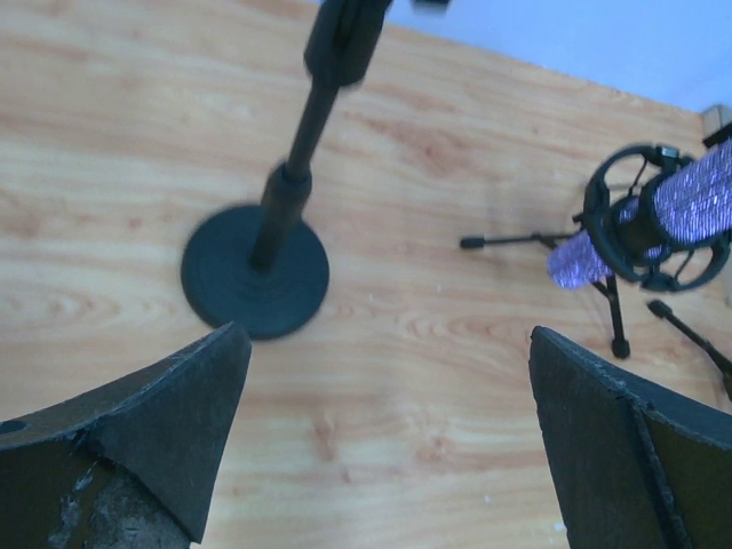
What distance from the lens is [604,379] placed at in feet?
0.325

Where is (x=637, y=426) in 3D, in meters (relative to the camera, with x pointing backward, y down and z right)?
(-0.083, 0.027, 0.047)

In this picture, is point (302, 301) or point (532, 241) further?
point (532, 241)

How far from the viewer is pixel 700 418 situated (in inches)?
3.15

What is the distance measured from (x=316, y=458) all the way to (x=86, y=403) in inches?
11.34

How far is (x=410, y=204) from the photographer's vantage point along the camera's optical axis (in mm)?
455

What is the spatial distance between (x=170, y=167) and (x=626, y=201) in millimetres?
333

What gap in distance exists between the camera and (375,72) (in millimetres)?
496

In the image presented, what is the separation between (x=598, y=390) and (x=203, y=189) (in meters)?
0.359

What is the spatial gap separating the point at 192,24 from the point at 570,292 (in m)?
0.431

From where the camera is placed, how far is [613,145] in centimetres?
57.6

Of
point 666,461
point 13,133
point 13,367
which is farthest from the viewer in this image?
point 13,133

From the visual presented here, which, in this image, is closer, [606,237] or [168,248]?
[606,237]

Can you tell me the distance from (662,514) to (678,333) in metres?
0.519

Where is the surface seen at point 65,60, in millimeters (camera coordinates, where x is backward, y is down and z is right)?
(-400, -169, -236)

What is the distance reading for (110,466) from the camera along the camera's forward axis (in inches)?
3.09

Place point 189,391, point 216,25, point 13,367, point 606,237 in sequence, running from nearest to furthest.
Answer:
point 189,391 < point 606,237 < point 13,367 < point 216,25

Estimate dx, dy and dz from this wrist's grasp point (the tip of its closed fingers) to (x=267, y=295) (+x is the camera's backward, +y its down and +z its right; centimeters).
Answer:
(-21.9, -0.3, -7.8)

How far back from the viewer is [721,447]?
64 millimetres

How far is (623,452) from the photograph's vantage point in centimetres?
8.8

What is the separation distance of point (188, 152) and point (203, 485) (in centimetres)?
34.0

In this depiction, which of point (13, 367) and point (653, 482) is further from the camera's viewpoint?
point (13, 367)

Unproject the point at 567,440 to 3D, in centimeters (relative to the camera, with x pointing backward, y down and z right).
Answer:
(-11.5, 4.0, 4.8)

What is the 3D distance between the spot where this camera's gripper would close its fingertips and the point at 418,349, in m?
0.266

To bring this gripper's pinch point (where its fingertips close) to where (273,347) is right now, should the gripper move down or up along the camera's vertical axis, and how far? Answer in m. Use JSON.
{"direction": "down", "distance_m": 0.035}

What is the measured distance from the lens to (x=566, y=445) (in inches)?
4.58

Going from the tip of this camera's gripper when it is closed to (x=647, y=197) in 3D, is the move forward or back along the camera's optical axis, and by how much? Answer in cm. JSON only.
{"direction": "forward", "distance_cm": 13.3}
